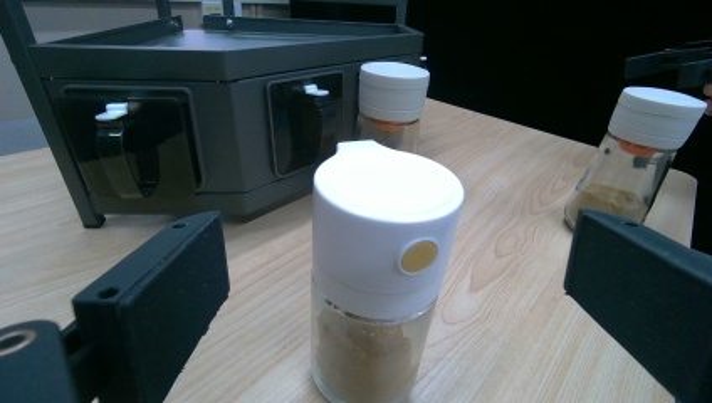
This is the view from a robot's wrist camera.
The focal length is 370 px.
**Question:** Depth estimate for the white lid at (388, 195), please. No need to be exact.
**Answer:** 14 centimetres

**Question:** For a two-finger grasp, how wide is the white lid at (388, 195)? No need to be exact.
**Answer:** 6 centimetres

